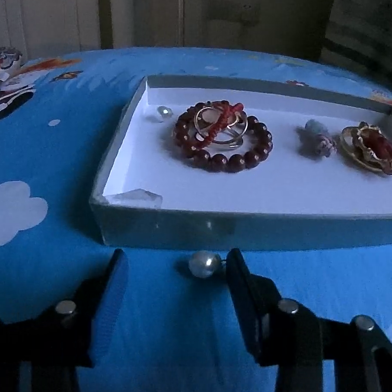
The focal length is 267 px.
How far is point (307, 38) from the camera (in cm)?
76.7
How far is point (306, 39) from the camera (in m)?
0.772
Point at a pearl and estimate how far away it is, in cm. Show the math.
Pixel: (203, 264)
Endpoints: (187, 261), (219, 268)
Apparent size = sqrt((219 - 187)^2 + (268 - 261)^2) = 33 px
Physical size: about 1.5 cm
Distance = focal length * physical size / apparent size = 267 * 1.5 / 33 = 12.1 cm
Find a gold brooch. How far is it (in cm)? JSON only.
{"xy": [373, 149], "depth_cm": 18.0}
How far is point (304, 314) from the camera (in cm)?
6.9
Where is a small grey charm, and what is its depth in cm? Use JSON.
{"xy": [317, 136], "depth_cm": 19.4}
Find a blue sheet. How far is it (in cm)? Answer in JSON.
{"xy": [6, 296], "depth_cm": 11.1}
